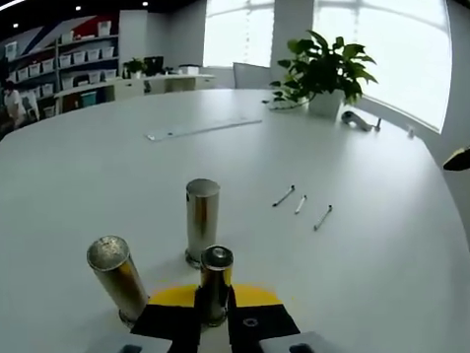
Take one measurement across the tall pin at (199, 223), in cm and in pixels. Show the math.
Real size ≈ 1.8 cm
Edges: (187, 223), (217, 223)
Size in the image = 217 − 187 = 30 px
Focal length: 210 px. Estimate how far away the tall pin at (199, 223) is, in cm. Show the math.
Distance from the camera = focal length × real size ÷ size in the image = 210 × 1.8 ÷ 30 = 12.6 cm
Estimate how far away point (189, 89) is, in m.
3.05
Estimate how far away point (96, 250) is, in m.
0.08
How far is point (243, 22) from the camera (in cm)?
262.1
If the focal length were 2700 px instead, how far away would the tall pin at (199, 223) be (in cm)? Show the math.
Distance from the camera = focal length × real size ÷ size in the image = 2700 × 1.8 ÷ 30 = 162.0 cm
